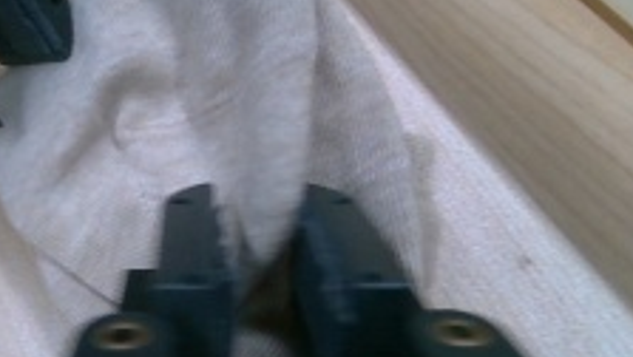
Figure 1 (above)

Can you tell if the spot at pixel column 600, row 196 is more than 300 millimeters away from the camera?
no

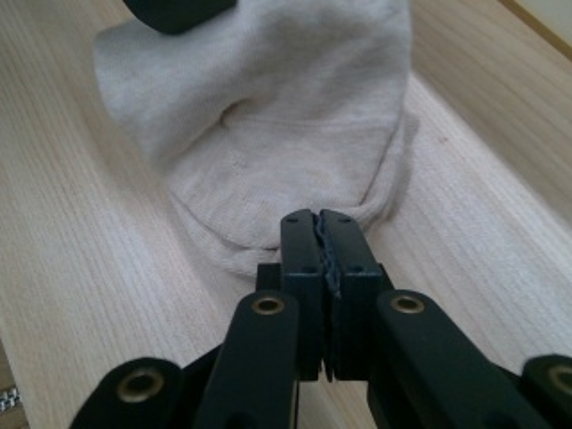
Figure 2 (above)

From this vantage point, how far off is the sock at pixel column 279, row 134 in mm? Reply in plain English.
Measured from the camera, the sock at pixel column 279, row 134 is 104 millimeters away.

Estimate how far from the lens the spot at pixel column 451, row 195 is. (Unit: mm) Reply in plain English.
The z-distance from the camera to the spot at pixel column 451, row 195 is 125 millimeters.

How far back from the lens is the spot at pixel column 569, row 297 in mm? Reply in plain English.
The picture puts the spot at pixel column 569, row 297 at a depth of 112 millimeters.

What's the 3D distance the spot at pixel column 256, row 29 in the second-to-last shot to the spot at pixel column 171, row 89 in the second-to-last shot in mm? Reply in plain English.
In the real scene, the spot at pixel column 256, row 29 in the second-to-last shot and the spot at pixel column 171, row 89 in the second-to-last shot are separated by 19 millimeters, point to point.

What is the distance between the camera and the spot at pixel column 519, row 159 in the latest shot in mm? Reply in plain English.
The camera depth at the spot at pixel column 519, row 159 in the latest shot is 126 millimeters.

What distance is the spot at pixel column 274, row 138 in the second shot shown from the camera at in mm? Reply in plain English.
From the lens, the spot at pixel column 274, row 138 in the second shot shown is about 104 millimeters away.

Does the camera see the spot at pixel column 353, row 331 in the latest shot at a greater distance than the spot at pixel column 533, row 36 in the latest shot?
no

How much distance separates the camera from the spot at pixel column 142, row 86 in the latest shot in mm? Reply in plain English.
The depth of the spot at pixel column 142, row 86 in the latest shot is 109 millimeters.

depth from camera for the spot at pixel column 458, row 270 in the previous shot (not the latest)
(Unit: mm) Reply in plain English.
In camera coordinates, the spot at pixel column 458, row 270 in the previous shot (not the latest) has a depth of 132 millimeters.

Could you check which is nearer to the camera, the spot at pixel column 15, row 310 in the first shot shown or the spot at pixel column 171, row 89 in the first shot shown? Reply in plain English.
Of the spot at pixel column 15, row 310 in the first shot shown and the spot at pixel column 171, row 89 in the first shot shown, the one in front from the camera's view is the spot at pixel column 171, row 89 in the first shot shown.

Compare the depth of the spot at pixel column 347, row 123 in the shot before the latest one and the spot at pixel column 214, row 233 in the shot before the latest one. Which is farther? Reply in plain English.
Of the spot at pixel column 347, row 123 in the shot before the latest one and the spot at pixel column 214, row 233 in the shot before the latest one, the more remote from the camera is the spot at pixel column 347, row 123 in the shot before the latest one.

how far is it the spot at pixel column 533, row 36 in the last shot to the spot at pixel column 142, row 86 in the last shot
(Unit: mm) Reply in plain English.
The spot at pixel column 142, row 86 in the last shot lies at a distance from the spot at pixel column 533, row 36 in the last shot of about 136 millimeters.

